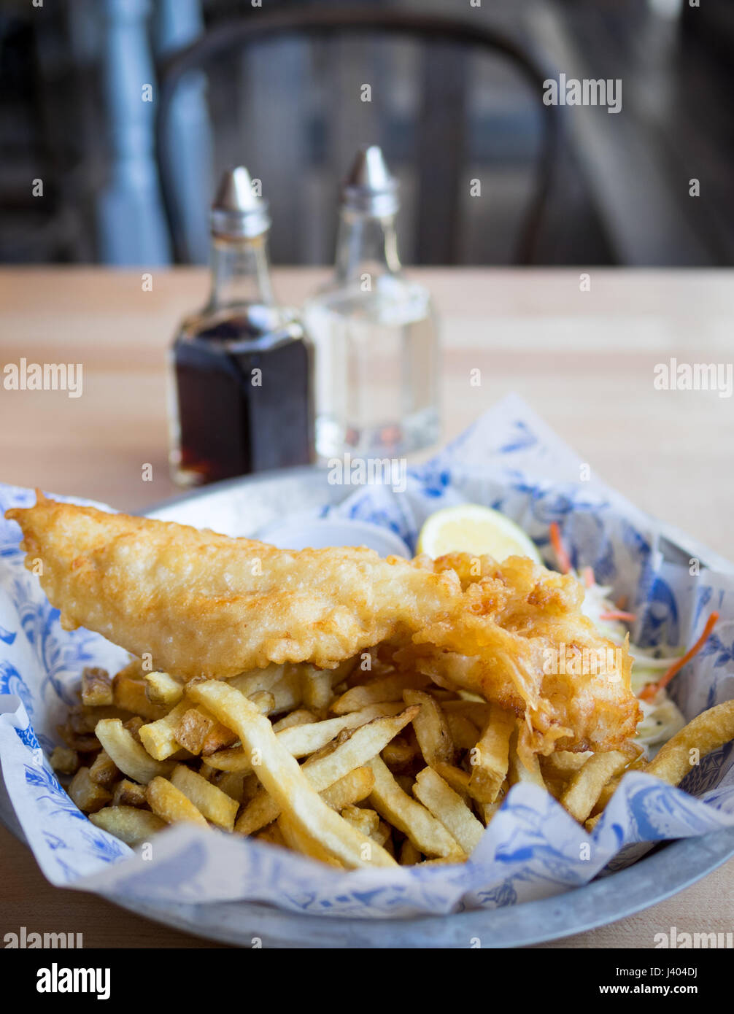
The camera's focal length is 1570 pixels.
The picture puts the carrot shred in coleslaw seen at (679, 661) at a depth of 645 mm.
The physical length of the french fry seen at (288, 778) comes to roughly 84 mm.
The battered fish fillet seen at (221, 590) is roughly 51 mm across.
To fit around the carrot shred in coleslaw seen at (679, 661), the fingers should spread 4 mm.
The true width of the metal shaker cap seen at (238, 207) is 27 mm.
